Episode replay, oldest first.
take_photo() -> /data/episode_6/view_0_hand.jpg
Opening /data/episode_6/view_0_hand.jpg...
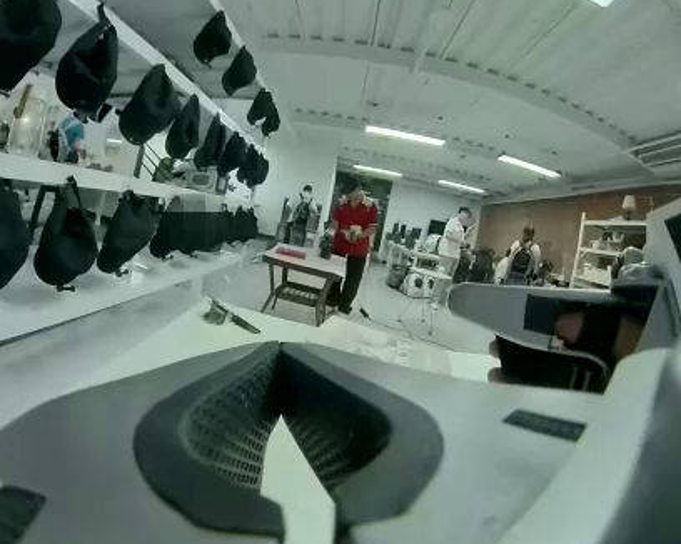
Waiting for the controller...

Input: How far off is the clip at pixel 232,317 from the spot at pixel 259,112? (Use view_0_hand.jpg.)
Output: 55.7 in.
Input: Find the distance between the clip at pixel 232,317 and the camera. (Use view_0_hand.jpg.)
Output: 21.1 in.
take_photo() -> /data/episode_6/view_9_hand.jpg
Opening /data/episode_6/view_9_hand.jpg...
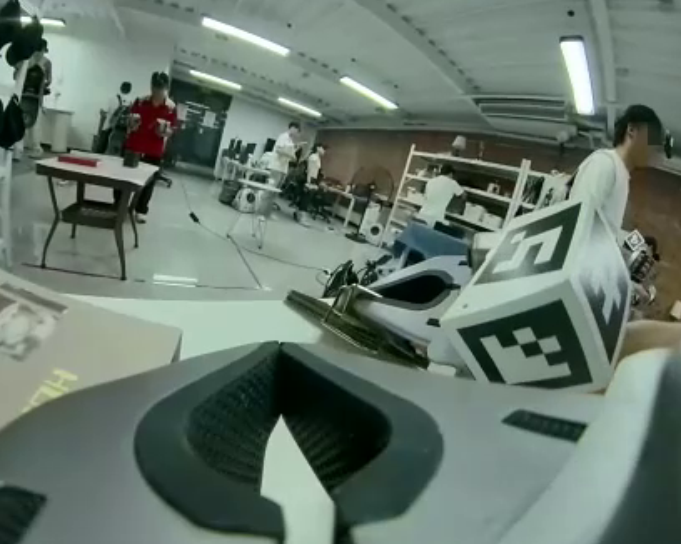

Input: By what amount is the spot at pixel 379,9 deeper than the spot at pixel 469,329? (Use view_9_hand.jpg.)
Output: 65.2 in.
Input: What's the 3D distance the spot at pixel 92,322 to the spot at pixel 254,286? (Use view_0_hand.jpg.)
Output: 79.8 in.
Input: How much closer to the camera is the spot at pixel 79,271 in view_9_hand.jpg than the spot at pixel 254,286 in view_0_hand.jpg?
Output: 77.0 in.
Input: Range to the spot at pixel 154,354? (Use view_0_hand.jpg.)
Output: 13.3 in.
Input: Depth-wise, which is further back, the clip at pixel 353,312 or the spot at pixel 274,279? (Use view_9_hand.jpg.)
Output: The spot at pixel 274,279.
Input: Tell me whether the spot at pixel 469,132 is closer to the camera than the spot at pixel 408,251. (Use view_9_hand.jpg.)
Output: No.
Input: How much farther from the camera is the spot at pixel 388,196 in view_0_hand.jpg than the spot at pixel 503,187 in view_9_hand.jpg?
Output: 64.4 in.
